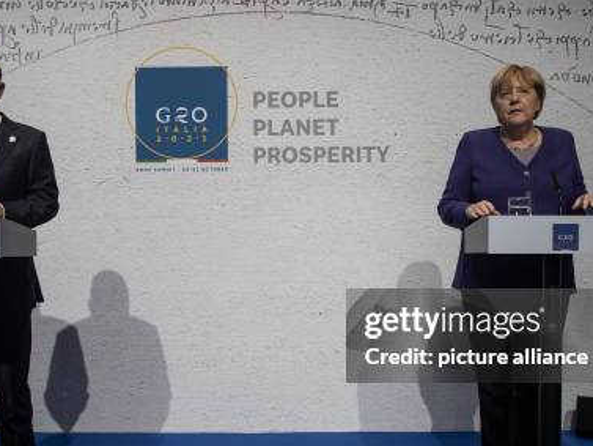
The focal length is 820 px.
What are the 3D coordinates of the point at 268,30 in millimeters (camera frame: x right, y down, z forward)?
(-159, -1069, 4548)

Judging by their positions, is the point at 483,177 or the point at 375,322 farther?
the point at 375,322

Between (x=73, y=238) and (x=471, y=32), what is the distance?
2.49 m

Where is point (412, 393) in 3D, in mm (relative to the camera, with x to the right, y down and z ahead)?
(646, 946, 4567)

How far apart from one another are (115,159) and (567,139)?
237cm

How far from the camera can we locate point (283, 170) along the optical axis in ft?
14.9

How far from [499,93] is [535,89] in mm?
140

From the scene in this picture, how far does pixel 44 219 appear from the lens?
329 cm

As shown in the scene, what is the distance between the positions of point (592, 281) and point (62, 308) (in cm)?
296

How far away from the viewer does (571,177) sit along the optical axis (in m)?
3.43

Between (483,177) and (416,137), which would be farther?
(416,137)

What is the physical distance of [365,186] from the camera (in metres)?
4.55

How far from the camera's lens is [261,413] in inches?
178

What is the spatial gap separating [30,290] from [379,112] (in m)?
2.20

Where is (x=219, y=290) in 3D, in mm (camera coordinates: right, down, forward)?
(-429, 376, 4514)

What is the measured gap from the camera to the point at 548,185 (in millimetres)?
3374

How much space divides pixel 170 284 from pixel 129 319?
299 mm

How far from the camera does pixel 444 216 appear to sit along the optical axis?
3391 millimetres

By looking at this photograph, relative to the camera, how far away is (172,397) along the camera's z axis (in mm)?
4498

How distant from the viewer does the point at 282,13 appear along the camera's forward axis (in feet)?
14.9

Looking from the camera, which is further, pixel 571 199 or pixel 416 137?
pixel 416 137
